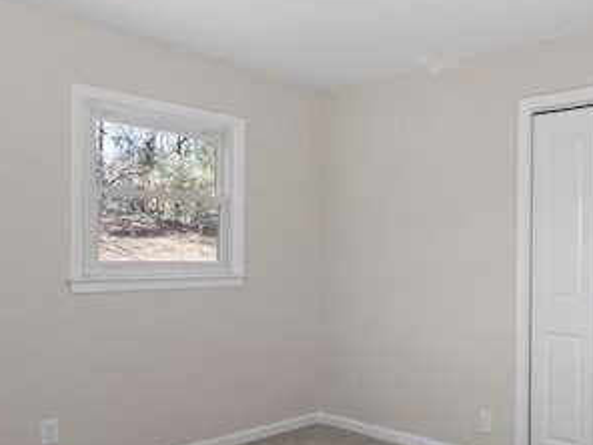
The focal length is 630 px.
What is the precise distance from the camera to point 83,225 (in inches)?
144

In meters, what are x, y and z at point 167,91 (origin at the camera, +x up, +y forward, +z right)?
(0.76, 3.99, -0.72)

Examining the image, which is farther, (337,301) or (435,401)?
(337,301)

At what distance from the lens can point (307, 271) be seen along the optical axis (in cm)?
464

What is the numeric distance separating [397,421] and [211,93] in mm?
2427

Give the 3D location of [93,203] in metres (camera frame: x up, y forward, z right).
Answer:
(0.09, 3.72, -1.06)

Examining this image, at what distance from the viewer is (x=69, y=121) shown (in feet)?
11.9

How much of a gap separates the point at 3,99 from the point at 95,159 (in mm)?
521

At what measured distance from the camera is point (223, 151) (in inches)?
170

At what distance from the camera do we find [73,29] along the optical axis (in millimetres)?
3659

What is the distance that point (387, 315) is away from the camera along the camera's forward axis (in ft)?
13.9

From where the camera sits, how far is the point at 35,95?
11.6 feet

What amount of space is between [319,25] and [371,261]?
164 centimetres

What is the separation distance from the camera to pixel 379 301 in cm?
429

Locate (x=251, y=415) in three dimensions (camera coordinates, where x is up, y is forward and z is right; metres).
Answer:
(-1.29, 4.26, -0.27)

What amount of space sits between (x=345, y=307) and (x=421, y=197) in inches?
40.9

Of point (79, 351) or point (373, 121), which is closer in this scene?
point (79, 351)

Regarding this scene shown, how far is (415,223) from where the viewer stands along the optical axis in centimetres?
407

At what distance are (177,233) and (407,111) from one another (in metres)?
1.65

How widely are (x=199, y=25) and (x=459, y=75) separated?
152 cm

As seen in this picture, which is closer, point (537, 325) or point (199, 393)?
point (537, 325)
